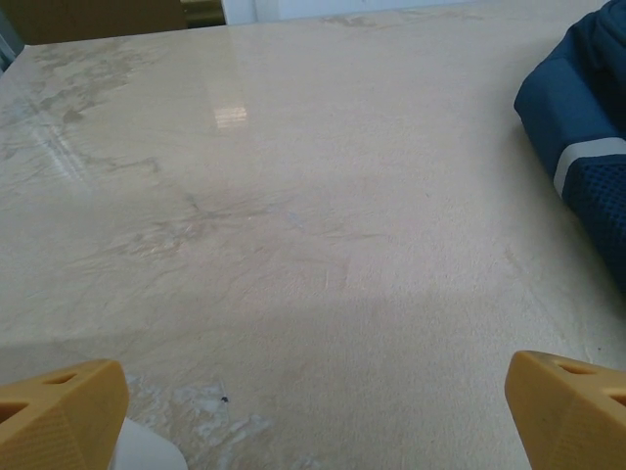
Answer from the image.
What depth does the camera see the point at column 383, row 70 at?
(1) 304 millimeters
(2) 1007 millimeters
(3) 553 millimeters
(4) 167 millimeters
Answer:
(1)
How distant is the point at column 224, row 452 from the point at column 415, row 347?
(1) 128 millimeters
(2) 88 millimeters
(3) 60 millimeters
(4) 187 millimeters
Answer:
(2)
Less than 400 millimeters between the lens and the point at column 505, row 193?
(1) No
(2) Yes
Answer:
(2)
